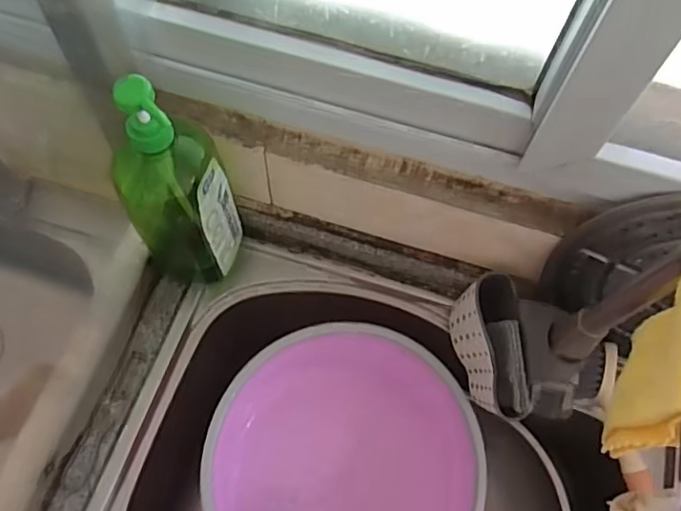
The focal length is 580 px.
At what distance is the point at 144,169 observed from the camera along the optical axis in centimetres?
53.3

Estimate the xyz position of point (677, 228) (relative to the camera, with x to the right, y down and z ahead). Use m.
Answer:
(0.293, -0.024, 0.502)

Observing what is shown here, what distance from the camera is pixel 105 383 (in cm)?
61.6

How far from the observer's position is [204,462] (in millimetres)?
554

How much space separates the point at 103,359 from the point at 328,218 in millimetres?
285

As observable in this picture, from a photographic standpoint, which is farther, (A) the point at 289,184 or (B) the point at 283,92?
(A) the point at 289,184

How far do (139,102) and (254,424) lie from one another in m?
0.371

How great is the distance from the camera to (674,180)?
47.1 cm

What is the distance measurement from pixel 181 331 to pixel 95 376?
0.101 m

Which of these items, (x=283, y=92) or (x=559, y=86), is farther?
(x=283, y=92)

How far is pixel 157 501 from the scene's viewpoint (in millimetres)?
738

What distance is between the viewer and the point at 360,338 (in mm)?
665

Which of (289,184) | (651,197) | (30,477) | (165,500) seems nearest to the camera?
(651,197)

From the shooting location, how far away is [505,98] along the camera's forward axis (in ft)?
1.657

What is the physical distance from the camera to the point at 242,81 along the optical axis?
56.2 cm

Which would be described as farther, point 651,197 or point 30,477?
point 30,477

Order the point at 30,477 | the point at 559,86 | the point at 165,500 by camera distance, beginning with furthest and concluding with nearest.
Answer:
the point at 165,500 > the point at 30,477 > the point at 559,86

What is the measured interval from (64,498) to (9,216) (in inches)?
15.07

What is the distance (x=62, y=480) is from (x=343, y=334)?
0.328m

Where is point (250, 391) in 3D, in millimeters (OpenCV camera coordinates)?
(-100, 151, 640)

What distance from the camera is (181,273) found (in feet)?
2.233

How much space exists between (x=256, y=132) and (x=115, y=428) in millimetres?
348

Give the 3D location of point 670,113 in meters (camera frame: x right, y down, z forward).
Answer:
(0.252, -0.108, 0.441)
